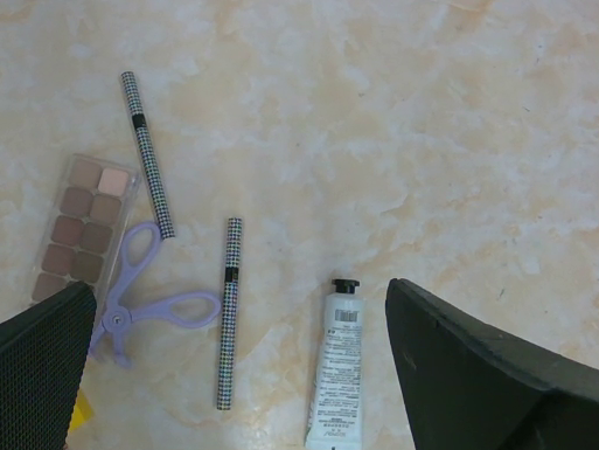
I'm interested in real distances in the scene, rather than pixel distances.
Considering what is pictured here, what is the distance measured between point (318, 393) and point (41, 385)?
253 millimetres

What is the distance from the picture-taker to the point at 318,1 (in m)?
0.403

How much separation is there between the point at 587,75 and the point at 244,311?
32.7 cm

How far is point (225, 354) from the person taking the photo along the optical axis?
332 millimetres

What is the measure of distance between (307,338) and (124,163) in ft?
0.593

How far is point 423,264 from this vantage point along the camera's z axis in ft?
1.224

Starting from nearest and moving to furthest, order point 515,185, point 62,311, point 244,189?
point 62,311
point 244,189
point 515,185

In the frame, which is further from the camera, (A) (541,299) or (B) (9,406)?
(A) (541,299)

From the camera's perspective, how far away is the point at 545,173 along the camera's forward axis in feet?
1.317

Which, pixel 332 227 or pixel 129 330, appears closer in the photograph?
pixel 129 330

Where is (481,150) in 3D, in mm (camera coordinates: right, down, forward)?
(135, -56, 398)

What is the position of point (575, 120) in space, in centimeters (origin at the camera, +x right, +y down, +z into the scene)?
(21.0, -8.0, 41.4)

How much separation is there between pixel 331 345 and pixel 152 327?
121 mm

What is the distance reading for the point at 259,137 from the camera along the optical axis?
1.227 feet

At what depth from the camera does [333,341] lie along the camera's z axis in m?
0.335

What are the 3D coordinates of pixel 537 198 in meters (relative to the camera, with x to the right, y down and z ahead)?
(0.175, -0.020, 0.396)

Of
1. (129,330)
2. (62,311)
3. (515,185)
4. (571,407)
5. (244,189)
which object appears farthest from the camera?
(515,185)

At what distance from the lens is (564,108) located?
0.415 m

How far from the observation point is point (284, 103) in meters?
0.382

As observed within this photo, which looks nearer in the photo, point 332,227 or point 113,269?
point 113,269

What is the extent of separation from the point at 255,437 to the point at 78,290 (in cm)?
23.9

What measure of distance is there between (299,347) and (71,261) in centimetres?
16.8

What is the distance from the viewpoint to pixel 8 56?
35.8 centimetres
